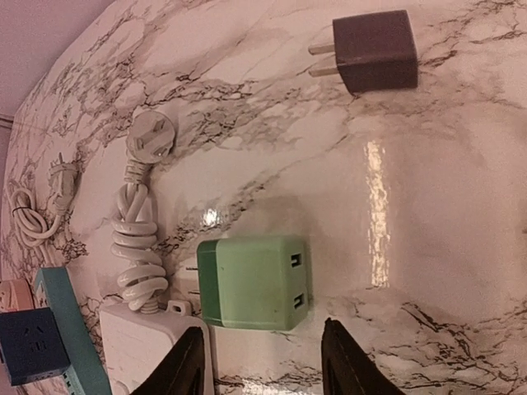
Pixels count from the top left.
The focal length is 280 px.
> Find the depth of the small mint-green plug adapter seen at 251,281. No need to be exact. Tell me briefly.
The camera is 112mm from the small mint-green plug adapter seen at 251,281.
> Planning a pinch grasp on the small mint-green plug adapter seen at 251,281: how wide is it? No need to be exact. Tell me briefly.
It measures about 52mm.
